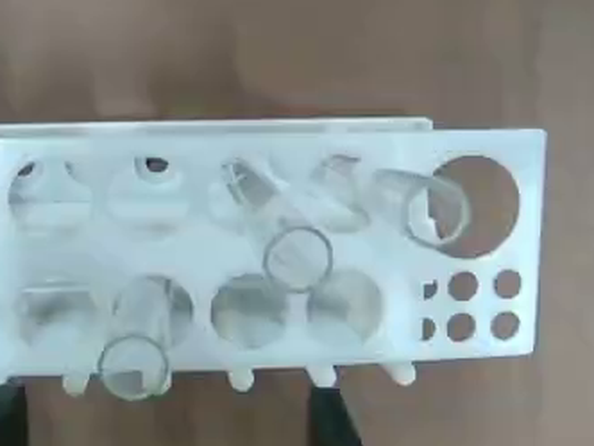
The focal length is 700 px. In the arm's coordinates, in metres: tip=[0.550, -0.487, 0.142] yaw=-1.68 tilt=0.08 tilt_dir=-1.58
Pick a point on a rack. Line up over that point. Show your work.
Rack: at (149, 253)
Spot straight below the gripper: (170, 363)
Offset right in the picture ≈ -0.005 m
Offset up in the picture ≈ 0.028 m
Picture right, in the arm's axes = (cos(yaw), sin(yaw)) = (cos(-1.68), sin(-1.68)) = (-0.109, -0.994)
Picture up, in the arm's axes = (-sin(yaw), cos(yaw)) = (0.994, -0.109)
Move = offset right · picture right + offset up · picture up = -0.005 · (-0.109, -0.994) + 0.028 · (0.994, -0.109) = (0.028, 0.002) m
Target = tip + move = (0.550, -0.487) + (0.028, 0.002) = (0.578, -0.485) m
Length of the move = √(0.028² + 0.002²) = 0.028 m
Lined up to begin with (within 0.02 m)? 0.028 ≥ 0.02, so no
